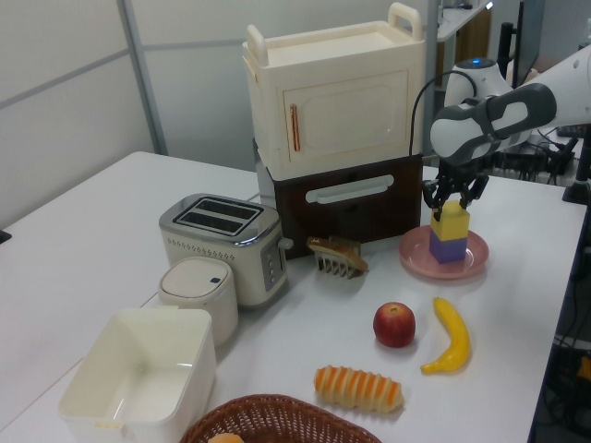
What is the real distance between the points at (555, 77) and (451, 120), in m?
0.189
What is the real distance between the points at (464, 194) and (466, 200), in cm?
2.5
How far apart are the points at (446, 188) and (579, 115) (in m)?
0.415
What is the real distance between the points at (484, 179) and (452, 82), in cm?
24.8
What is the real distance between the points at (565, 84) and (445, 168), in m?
0.384
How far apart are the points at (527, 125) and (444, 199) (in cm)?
38.3
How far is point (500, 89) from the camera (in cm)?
97.1
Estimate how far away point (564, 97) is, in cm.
76.4
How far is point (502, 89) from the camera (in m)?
0.970
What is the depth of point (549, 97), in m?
0.773
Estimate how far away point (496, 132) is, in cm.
85.7
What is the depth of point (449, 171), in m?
1.126
